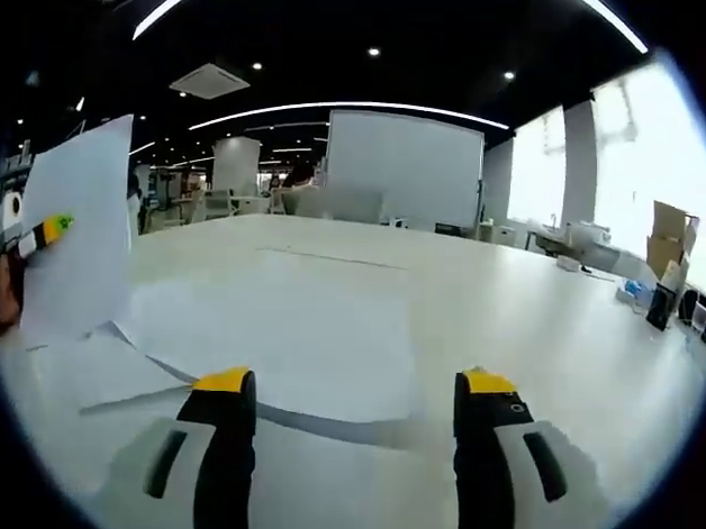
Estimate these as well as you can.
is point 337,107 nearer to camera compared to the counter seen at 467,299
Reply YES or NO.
NO
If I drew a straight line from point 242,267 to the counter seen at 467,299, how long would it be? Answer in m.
They're about 0.342 metres apart.
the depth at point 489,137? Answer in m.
It's roughly 3.933 metres from the lens.
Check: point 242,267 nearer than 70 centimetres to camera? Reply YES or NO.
YES
